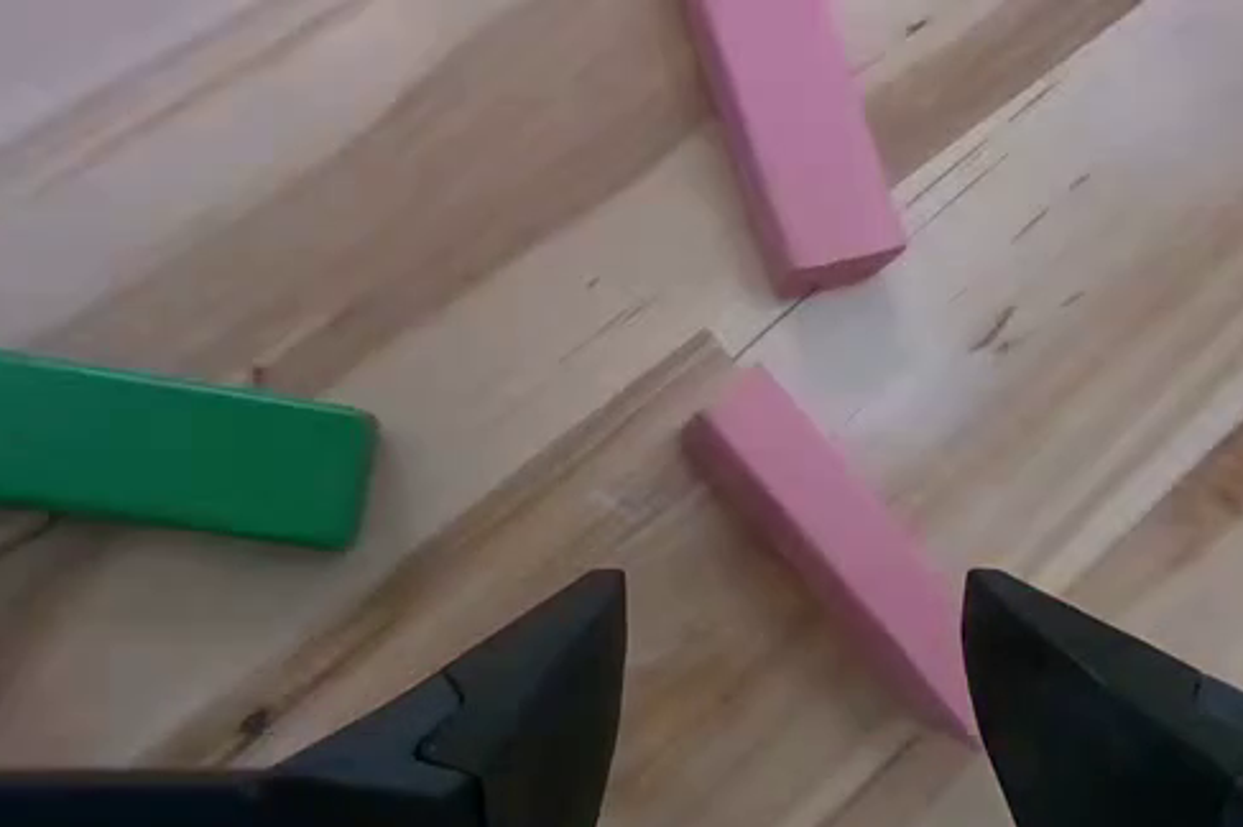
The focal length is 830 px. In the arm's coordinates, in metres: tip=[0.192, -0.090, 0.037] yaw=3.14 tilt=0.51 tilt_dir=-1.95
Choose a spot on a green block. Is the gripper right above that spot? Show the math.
Green block: pixel (136, 445)
Going straight down, the gripper lands at: (725, 596)
Gap right in the image ≈ -0.099 m
Gap up in the image ≈ 0.025 m
Image right, in the arm's axes = (cos(yaw), sin(yaw)) = (cos(3.14), sin(3.14)) = (-1.000, 0.002)
Image up, in the arm's axes = (-sin(yaw), cos(yaw)) = (-0.002, -1.000)
Move = gap right * image right + gap up * image up = -0.099 * (-1.000, 0.002) + 0.025 * (-0.002, -1.000) = (0.099, -0.025) m
Target = tip + move = (0.192, -0.090) + (0.099, -0.025) = (0.291, -0.115) m
Length of the move = sqrt(0.099^2 + (-0.025)^2) = 0.102 m
Lined up (within 0.02 m)? 0.102 >= 0.02, so no
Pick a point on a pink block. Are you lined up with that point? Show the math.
Pink block: pixel (830, 542)
Going straight down, the gripper lands at: (725, 596)
Gap right in the image ≈ 0.017 m
Gap up in the image ≈ 0.010 m
Image right, in the arm's axes = (cos(yaw), sin(yaw)) = (cos(3.14), sin(3.14)) = (-1.000, 0.002)
Image up, in the arm's axes = (-sin(yaw), cos(yaw)) = (-0.002, -1.000)
Move = gap right * image right + gap up * image up = 0.017 * (-1.000, 0.002) + 0.010 * (-0.002, -1.000) = (-0.017, -0.010) m
Target = tip + move = (0.192, -0.090) + (-0.017, -0.010) = (0.175, -0.100) m
Length of the move = sqrt((-0.017)^2 + (-0.010)^2) = 0.01972 m
Lined up (within 0.02 m)? 0.01972 < 0.02, so yes
